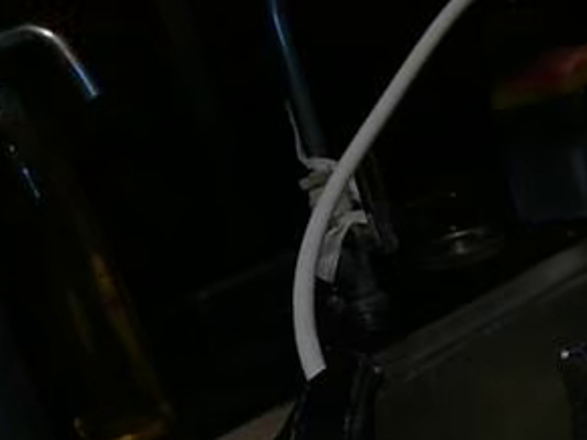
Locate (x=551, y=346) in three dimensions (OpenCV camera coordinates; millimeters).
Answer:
(201, 98, 615)

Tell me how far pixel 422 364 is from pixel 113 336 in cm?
21.0

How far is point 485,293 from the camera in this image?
2.025 feet

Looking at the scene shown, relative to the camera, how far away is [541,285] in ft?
2.072

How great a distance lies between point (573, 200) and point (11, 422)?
482mm

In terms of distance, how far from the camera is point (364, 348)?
1.913 feet

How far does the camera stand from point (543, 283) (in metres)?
0.634

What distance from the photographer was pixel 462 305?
608 millimetres

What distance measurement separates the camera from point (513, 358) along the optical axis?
0.600 metres

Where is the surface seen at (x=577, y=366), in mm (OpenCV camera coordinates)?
(35, 18, 98)

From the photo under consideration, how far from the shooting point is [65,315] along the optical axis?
1.660 feet

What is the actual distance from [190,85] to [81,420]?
24.8cm

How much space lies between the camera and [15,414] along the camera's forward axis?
0.450 m

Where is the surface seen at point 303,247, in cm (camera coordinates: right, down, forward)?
(0.6, 1.4, 44.7)

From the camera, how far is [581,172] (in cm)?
69.0

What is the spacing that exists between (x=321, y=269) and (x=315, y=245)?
128mm

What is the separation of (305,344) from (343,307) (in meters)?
0.224

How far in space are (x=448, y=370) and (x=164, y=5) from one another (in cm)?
33.1
